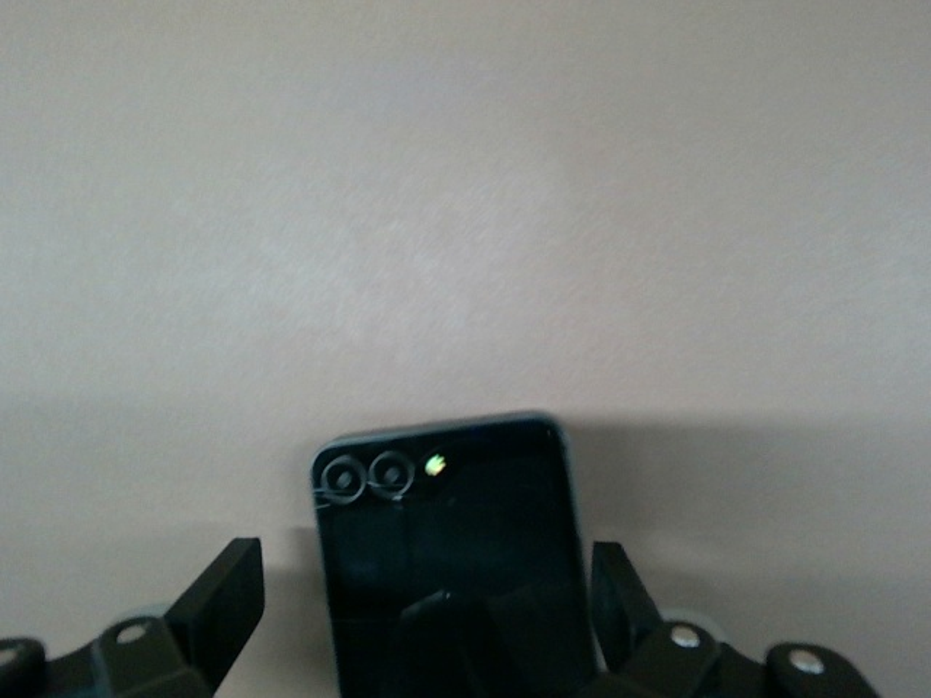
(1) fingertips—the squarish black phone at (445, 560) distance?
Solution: 9 mm
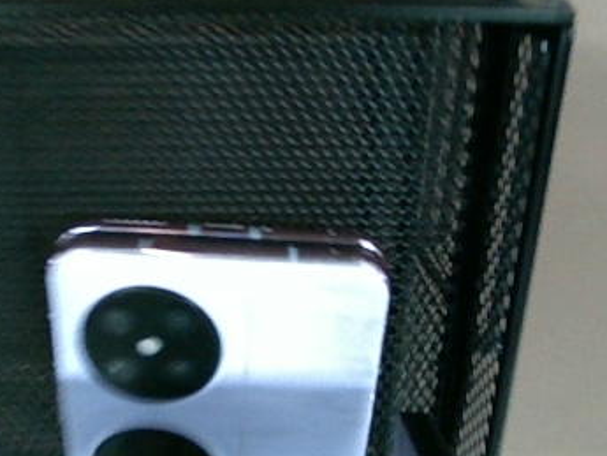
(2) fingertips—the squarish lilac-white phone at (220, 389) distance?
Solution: 12 mm
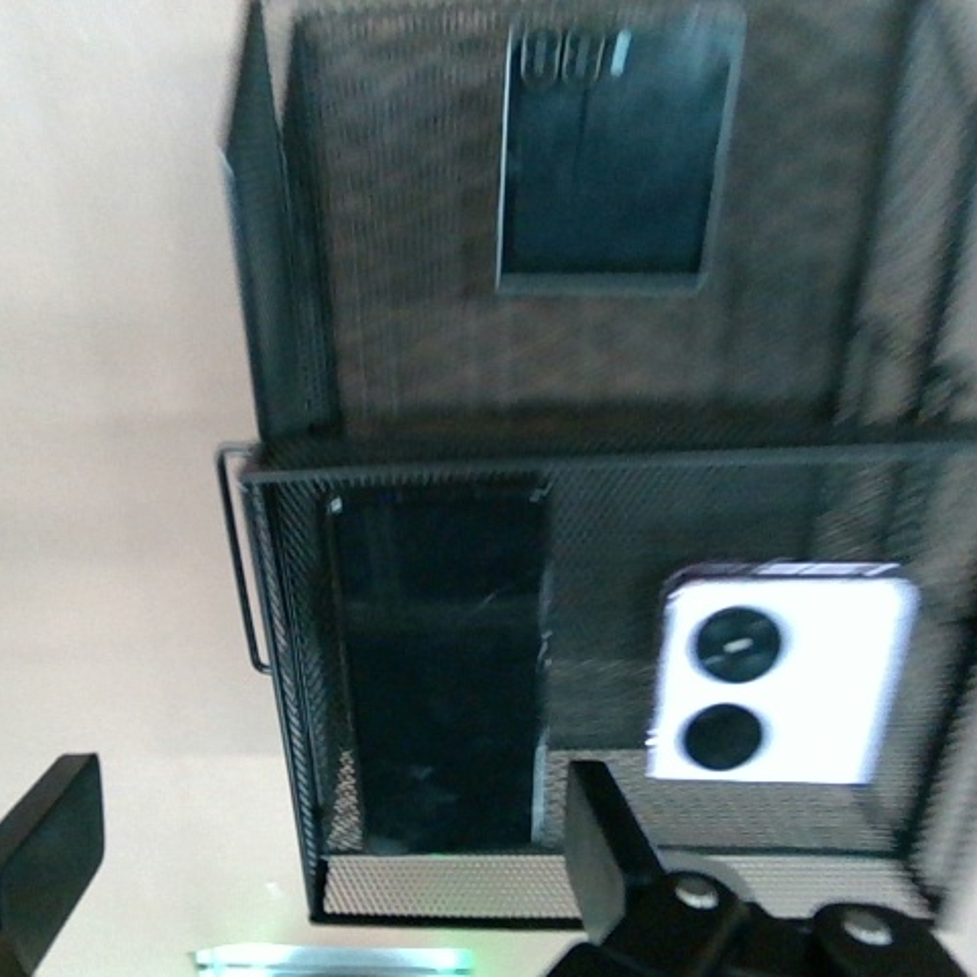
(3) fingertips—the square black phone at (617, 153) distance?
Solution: 212 mm
